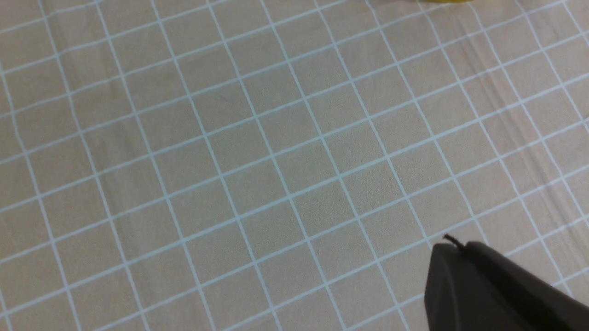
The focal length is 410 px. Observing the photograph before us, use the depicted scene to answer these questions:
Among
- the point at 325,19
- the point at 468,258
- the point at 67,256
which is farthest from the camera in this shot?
the point at 325,19

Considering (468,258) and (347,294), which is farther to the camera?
(347,294)

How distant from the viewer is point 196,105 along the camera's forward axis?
371mm

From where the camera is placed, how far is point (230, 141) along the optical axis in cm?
36.7

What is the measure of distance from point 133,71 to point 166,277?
0.605ft

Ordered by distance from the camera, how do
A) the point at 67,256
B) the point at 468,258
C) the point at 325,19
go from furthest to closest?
the point at 325,19
the point at 67,256
the point at 468,258

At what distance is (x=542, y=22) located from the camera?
0.430m

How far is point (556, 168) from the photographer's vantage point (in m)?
0.392

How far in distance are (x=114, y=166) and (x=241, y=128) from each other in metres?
0.111

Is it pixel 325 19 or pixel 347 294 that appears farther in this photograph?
pixel 325 19

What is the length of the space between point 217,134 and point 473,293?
11.91 inches

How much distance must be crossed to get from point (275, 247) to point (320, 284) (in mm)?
48

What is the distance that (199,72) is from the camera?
37.9 cm

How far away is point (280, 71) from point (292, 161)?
0.087 metres

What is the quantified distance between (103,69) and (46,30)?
0.214 ft

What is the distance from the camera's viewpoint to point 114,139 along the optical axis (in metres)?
0.357

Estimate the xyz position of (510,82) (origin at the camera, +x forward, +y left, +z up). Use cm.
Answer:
(40.9, -20.9, 8.6)

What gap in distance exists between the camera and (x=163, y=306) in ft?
1.080

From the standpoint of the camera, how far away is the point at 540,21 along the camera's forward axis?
43.0 centimetres

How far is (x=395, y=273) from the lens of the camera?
35.4cm

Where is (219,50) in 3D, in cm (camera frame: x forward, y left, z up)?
(38.6, 7.2, 11.2)

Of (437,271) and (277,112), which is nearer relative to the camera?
(437,271)

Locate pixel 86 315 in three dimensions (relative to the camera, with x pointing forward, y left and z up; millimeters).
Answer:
(322, 162, -112)
